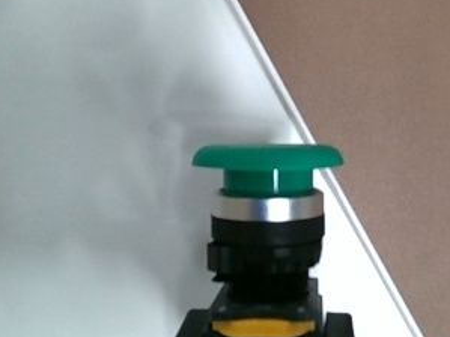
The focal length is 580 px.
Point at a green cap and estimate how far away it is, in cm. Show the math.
Position in the image: (258, 170)
Edges: (267, 145), (267, 196)
Size in the image = 196 − 145 = 51 px
Actual size ≈ 1.2 cm
Depth = focal length × actual size / size in the image = 580 × 1.2 / 51 = 13.6 cm
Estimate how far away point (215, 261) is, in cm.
14.2
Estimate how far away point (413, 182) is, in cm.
28.3
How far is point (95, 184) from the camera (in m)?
0.18
